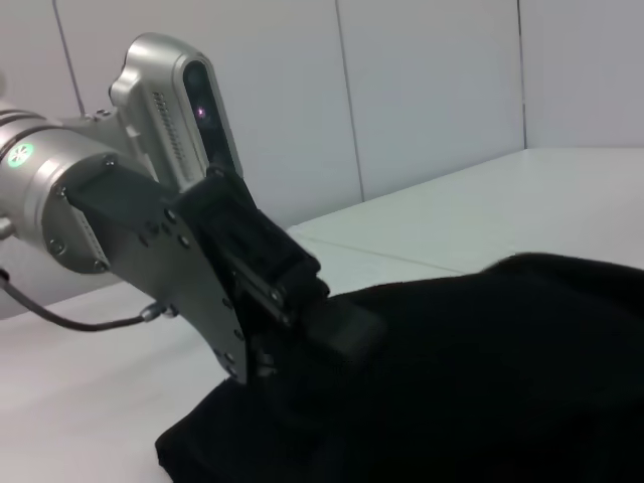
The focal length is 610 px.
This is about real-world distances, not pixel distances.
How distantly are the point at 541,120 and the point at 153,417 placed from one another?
0.949m

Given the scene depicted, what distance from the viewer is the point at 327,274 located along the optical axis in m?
0.658

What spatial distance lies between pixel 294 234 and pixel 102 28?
1.154ft

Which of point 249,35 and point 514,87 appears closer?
point 249,35

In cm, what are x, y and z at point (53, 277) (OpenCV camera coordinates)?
(-34.0, 4.3, 76.1)

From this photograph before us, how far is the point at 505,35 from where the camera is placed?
1.093 metres

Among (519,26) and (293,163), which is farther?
(519,26)

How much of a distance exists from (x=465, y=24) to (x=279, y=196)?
1.469ft

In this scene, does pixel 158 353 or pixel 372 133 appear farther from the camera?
pixel 372 133

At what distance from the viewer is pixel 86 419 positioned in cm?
43.3

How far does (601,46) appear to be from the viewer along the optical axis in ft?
3.346

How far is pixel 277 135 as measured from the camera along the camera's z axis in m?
0.888

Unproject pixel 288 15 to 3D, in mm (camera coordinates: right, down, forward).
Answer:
(-56, -320, 864)

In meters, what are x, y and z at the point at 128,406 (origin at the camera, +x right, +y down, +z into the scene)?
(-0.144, 0.117, 0.441)

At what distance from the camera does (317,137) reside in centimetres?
92.4

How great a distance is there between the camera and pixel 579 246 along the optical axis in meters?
0.616

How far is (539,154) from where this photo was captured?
1.119 metres

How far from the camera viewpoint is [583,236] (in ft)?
2.100

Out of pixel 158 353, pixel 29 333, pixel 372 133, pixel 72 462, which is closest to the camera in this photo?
pixel 72 462

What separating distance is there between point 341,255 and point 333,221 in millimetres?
166

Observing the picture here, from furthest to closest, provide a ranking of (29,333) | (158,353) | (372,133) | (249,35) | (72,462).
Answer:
(372,133), (249,35), (29,333), (158,353), (72,462)

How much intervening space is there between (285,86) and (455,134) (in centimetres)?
34.5

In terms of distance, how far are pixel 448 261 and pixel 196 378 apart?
0.969 feet
